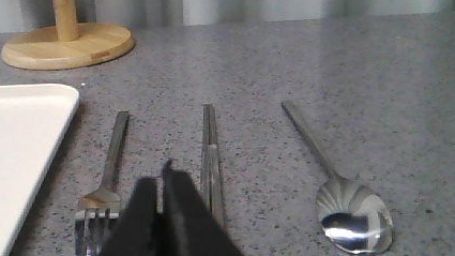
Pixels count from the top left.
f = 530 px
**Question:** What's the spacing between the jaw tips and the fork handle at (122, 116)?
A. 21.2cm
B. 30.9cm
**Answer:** B

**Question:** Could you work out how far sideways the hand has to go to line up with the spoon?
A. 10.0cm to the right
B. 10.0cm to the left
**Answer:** A

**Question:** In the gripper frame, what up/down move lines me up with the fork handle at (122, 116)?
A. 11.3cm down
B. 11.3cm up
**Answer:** A

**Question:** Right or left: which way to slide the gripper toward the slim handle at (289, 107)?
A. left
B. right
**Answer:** B

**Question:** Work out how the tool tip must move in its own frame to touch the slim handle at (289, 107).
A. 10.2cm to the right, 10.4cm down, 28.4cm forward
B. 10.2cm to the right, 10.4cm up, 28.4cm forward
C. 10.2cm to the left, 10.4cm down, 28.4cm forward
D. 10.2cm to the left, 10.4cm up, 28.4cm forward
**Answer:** A

